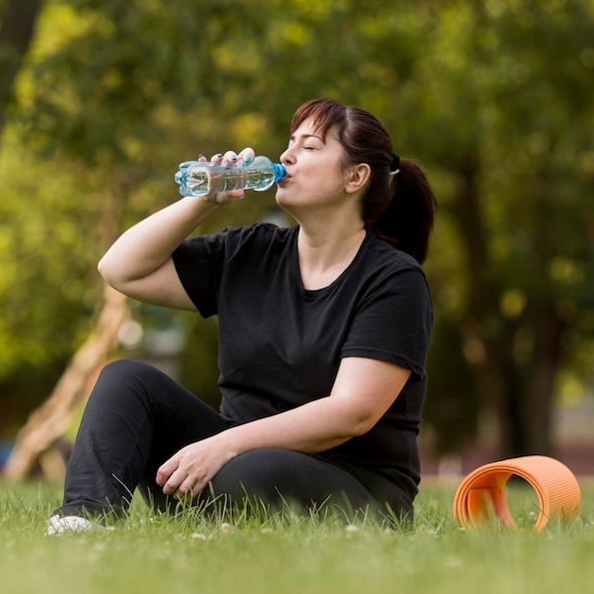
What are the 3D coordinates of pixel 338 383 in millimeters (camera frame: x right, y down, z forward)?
(141, 292, 7180)

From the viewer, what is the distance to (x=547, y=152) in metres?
34.2

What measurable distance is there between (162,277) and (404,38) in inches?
708

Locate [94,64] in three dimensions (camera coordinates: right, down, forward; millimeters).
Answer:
(-1900, -2181, 20033)

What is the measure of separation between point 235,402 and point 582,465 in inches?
2684

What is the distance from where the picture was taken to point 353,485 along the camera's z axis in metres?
7.38

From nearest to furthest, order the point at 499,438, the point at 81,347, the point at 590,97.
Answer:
1. the point at 590,97
2. the point at 499,438
3. the point at 81,347

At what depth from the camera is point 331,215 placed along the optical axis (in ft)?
26.5

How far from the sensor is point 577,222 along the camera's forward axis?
33.7 metres

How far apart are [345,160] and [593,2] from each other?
21.3 metres

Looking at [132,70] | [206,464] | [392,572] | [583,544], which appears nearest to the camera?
[392,572]

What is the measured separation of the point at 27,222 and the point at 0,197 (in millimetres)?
867

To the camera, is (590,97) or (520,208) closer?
(590,97)

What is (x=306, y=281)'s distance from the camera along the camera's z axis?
8070 mm

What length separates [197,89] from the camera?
2153 cm

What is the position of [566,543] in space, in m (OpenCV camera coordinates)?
(0.73, 0.66, 5.76)

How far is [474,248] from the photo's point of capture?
35.3m

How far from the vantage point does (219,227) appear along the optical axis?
104 ft

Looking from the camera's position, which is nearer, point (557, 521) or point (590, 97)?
point (557, 521)

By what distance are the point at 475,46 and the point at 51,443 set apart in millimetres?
14019

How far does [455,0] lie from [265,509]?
2216 centimetres

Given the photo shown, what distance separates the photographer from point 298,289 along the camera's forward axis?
799 centimetres

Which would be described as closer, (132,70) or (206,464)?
(206,464)
